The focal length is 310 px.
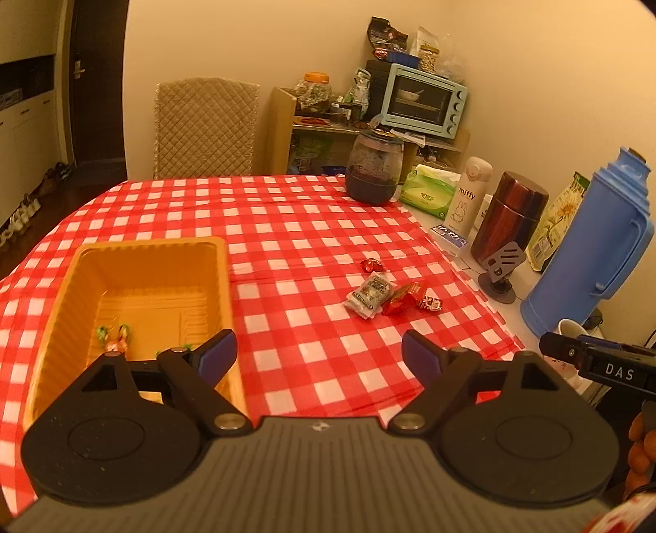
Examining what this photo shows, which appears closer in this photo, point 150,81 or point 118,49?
point 150,81

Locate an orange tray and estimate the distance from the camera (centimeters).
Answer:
(143, 263), 36.5 centimeters

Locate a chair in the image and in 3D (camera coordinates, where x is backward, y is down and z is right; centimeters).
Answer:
(205, 126), at (-111.8, -54.4, -46.8)

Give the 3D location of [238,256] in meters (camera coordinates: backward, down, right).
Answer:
(-0.480, -0.004, -0.130)

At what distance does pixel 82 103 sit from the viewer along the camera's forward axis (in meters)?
2.068

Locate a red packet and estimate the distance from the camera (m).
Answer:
(403, 297), 0.412 m

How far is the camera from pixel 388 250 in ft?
1.843

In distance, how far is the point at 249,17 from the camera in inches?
41.44

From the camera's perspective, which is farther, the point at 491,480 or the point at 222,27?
the point at 222,27

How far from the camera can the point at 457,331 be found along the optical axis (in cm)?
42.0

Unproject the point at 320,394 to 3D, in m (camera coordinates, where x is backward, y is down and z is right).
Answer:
(-0.312, 0.148, 0.001)

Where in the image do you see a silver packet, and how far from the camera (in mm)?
[369,293], 430 mm

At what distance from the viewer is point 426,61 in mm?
1142

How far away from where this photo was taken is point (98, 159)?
2.476 m

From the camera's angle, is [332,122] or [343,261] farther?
[332,122]

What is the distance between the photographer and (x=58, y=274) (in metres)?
0.357

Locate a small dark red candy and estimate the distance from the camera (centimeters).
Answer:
(431, 304), 44.3 centimeters

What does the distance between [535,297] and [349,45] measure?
141.6cm

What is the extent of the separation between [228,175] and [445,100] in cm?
109.7

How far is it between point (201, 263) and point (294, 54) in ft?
4.213

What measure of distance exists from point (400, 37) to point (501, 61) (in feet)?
1.815

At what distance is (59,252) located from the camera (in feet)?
1.298
